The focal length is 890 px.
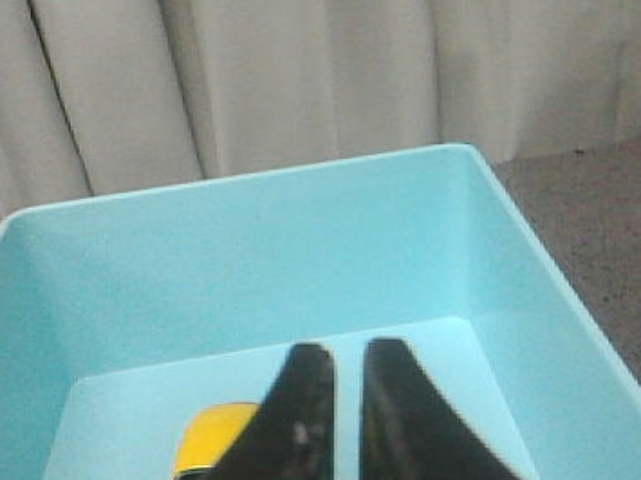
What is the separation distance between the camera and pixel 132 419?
452 millimetres

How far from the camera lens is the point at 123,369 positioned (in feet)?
1.60

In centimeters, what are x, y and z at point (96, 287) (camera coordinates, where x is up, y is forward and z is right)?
(-2.4, 46.5, -11.5)

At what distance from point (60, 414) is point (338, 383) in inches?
15.30

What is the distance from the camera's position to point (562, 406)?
0.33m

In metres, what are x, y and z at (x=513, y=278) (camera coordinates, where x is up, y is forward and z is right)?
(-0.017, 0.382, 0.083)

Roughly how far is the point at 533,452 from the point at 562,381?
0.07 metres

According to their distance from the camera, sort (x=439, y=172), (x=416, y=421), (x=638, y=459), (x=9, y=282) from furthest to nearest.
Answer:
(x=439, y=172), (x=9, y=282), (x=638, y=459), (x=416, y=421)

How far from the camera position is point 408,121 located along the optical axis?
66.7 centimetres

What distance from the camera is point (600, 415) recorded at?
29.2 centimetres

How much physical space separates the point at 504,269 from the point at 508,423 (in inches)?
2.87

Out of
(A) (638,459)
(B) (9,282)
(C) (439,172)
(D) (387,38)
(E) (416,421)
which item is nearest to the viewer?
(E) (416,421)

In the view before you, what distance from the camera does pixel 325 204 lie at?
0.45 metres

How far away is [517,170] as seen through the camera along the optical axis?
2.192 ft

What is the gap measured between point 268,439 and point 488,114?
24.29 inches

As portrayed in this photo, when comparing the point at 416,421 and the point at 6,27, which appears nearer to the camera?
the point at 416,421

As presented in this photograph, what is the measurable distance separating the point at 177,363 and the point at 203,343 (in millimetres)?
18

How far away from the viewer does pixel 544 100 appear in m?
0.66

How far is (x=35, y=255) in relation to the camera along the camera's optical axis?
45.1 cm

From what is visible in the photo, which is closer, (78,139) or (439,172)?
(439,172)

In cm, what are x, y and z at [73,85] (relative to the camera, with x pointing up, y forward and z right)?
(10.6, 61.3, -17.0)

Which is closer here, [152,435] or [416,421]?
[416,421]

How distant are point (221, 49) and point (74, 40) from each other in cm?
9.8
